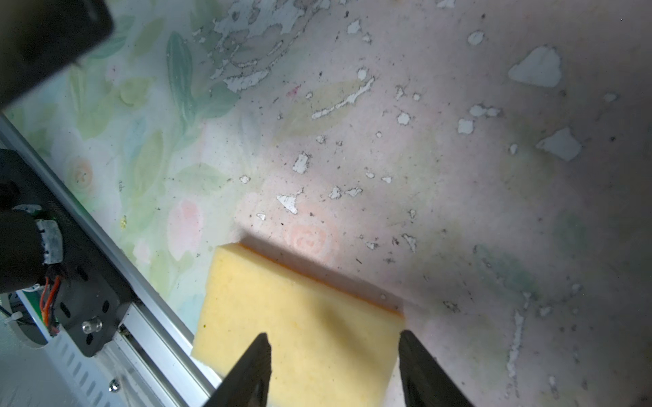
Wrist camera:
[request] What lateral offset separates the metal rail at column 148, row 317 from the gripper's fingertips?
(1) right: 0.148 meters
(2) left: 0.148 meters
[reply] (2)
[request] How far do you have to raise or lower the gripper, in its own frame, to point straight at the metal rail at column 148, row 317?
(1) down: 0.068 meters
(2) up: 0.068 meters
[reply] (1)
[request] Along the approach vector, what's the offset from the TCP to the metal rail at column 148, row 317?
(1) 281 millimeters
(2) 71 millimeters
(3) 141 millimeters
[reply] (2)
